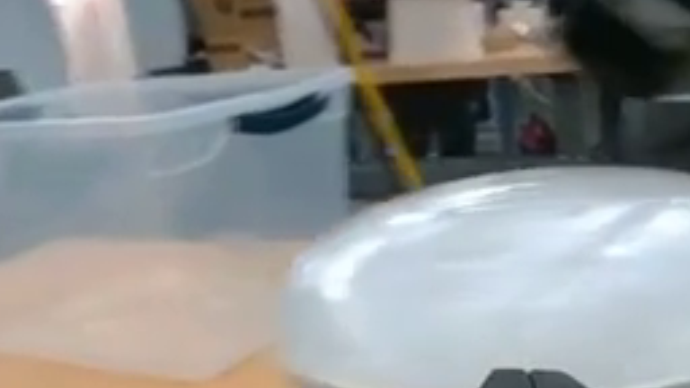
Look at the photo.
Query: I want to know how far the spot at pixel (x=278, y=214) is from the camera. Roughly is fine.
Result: 87cm.
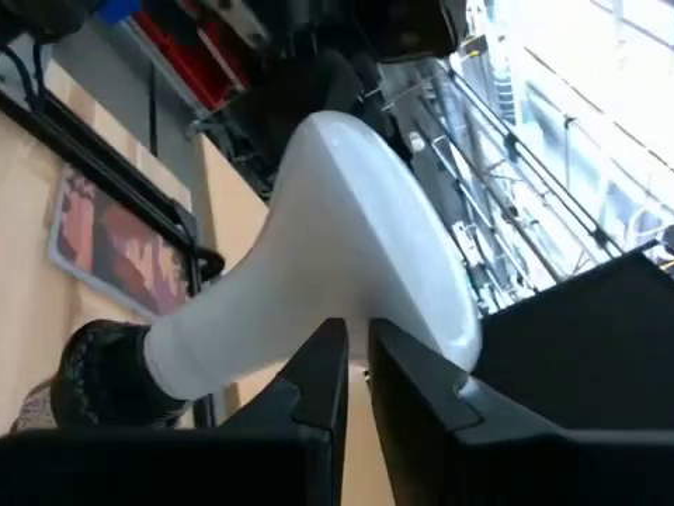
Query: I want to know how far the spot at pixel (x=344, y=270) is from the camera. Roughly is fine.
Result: 12cm.
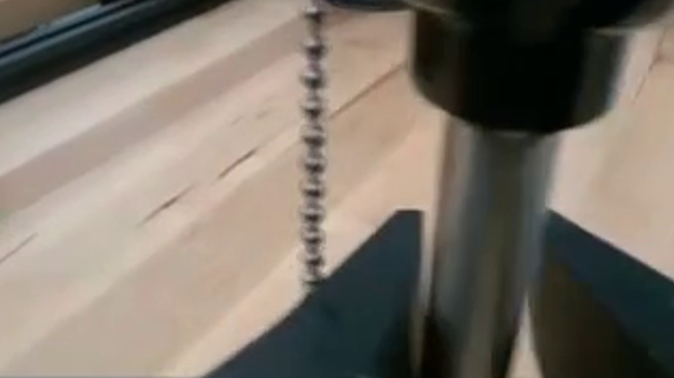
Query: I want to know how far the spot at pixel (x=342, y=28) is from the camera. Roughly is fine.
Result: 43cm.
